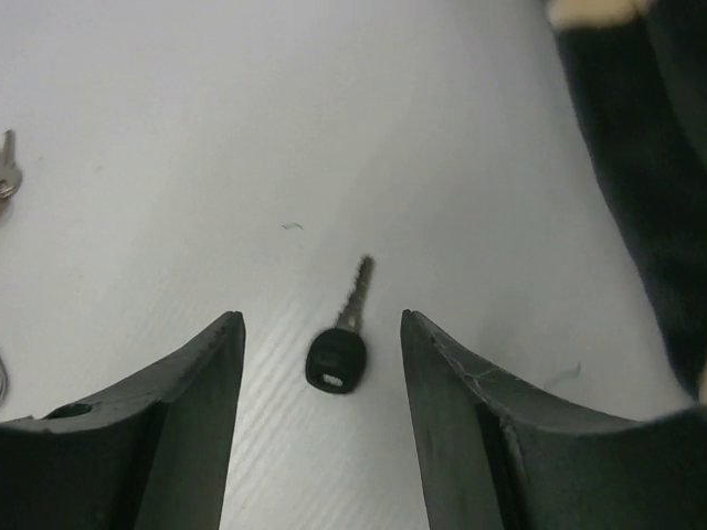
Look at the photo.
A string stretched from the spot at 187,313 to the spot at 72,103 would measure 0.157 m.
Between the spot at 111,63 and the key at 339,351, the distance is 0.225 m.
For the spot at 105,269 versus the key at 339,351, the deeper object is the spot at 105,269.
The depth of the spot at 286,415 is 0.212 m.
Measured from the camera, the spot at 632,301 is 0.201 m away.
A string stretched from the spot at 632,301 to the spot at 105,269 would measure 0.250 m.
